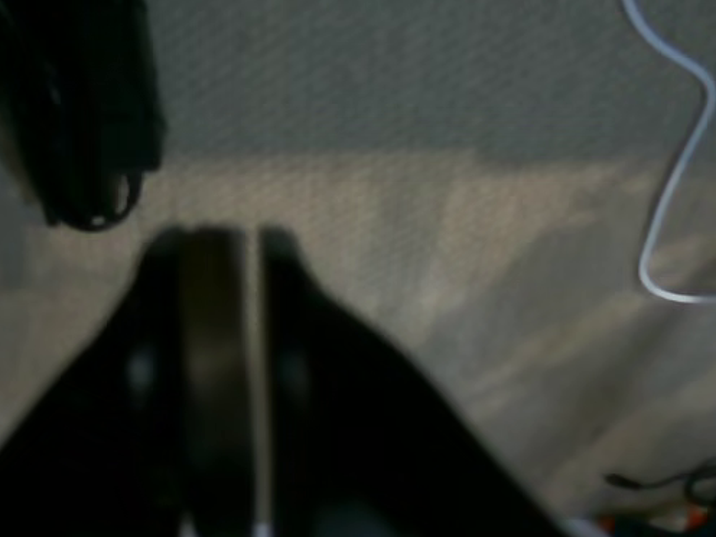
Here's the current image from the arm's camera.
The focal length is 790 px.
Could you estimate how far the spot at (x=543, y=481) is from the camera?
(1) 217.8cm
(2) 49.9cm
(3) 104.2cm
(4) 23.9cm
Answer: (3)
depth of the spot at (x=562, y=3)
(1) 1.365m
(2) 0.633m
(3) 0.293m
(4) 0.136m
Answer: (2)
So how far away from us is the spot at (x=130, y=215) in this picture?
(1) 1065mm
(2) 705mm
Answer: (2)
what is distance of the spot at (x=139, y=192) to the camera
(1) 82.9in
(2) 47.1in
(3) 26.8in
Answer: (3)
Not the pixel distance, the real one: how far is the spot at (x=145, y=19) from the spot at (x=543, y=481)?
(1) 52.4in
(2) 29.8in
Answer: (2)
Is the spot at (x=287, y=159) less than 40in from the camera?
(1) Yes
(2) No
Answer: (1)
